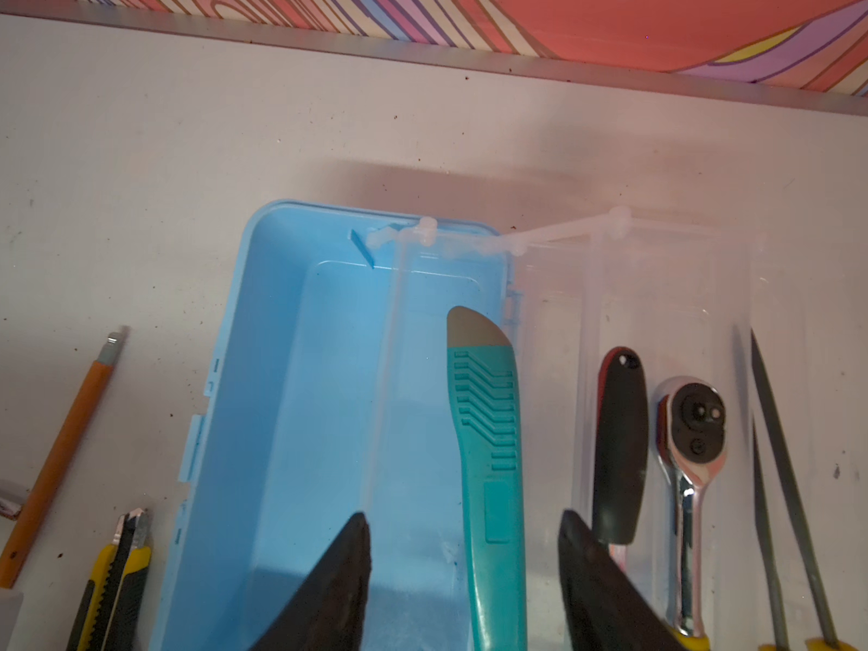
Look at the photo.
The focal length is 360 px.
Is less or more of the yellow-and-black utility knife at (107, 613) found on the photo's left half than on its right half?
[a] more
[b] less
a

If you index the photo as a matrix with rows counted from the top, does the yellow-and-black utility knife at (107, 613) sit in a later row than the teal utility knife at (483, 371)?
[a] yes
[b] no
a

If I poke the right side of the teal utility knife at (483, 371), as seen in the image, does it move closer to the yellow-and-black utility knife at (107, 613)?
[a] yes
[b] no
a

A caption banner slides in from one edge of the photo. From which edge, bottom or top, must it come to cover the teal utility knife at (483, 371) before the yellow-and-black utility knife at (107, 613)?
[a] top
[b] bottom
a

